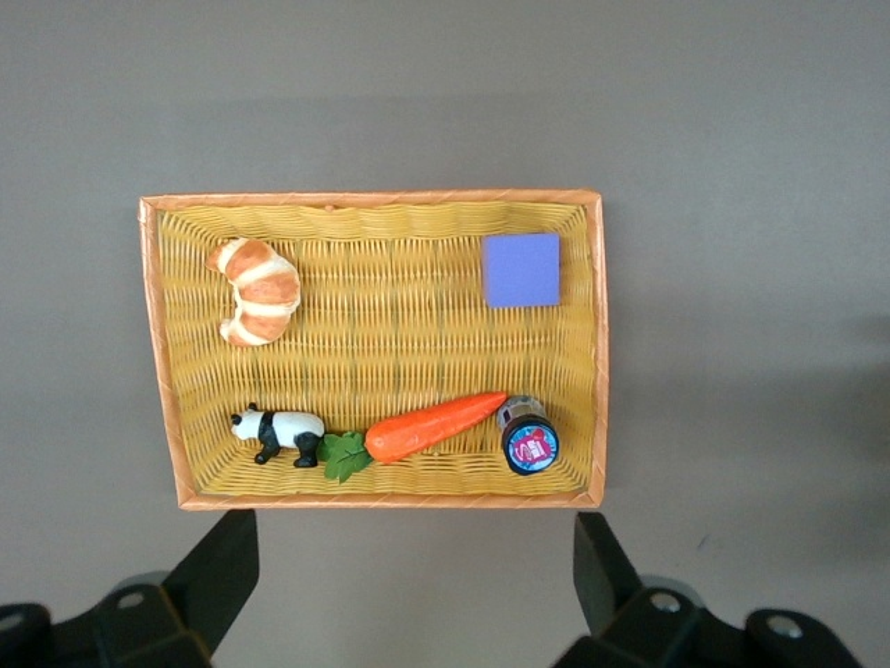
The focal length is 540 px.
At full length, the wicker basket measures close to 397 mm.
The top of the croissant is 58 mm above the table.
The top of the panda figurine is 42 mm above the table.
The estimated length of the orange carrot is 133 mm.
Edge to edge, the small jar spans 43 mm.
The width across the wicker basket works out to 276 mm.
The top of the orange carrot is 44 mm above the table.
